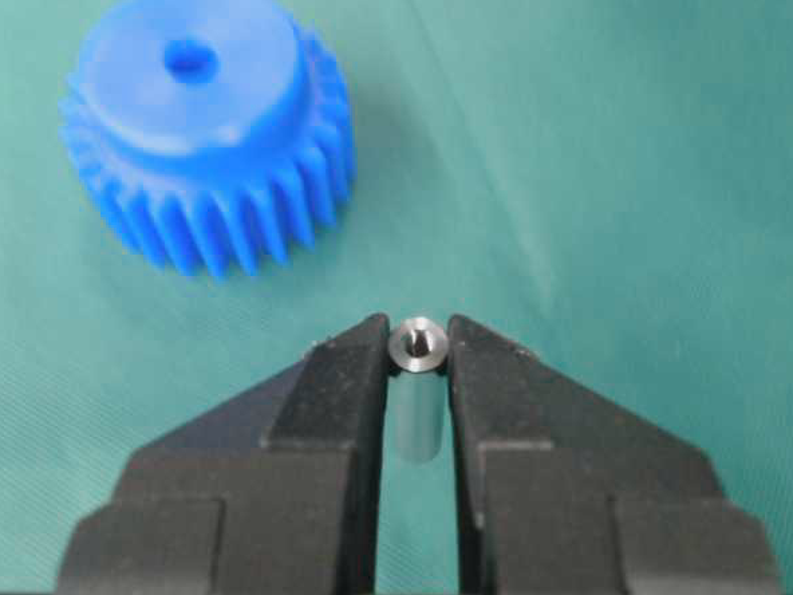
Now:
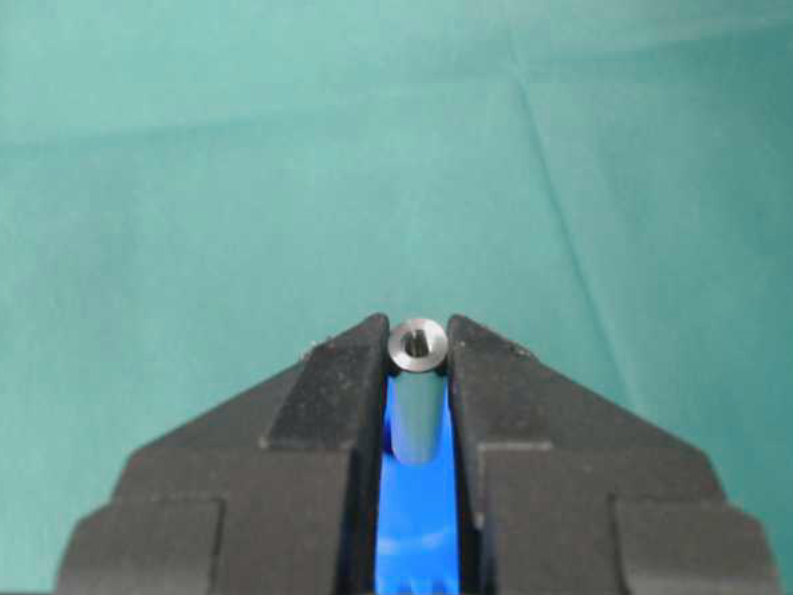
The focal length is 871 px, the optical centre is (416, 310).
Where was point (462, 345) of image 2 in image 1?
on the gripper
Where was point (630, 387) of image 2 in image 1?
[450, 68]
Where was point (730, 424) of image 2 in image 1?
[547, 88]
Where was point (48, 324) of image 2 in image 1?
out of view
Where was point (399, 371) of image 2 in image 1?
moved
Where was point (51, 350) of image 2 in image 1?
out of view
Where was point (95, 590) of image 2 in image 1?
on the gripper
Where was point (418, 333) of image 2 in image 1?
moved
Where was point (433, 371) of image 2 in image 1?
moved
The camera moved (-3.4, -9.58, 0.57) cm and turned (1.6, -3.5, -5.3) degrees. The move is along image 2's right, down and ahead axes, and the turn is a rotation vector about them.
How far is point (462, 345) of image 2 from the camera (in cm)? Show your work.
In image 1: it moves with the camera, so can't triangulate
Depth ≈ 13.3 cm
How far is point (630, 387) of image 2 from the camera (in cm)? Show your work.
In image 1: (450, 68)
Lens distortion: small
Without the rotation = (450, 68) rotated by (-1.6, 3.5, 5.3) degrees = (524, 99)
Shift in y = 99 - 387 = -288 px
Pixels from centre = 99 - 310 = -211 px
Depth = (focal length × move down - pixels from centre × move ahead) / shift = (871 × (-9.58) - (-211) × 0.57) / (-288) = (-8344.18 - (-120.27)) / (-288) = -8223.91 / (-288) = 28.6 cm
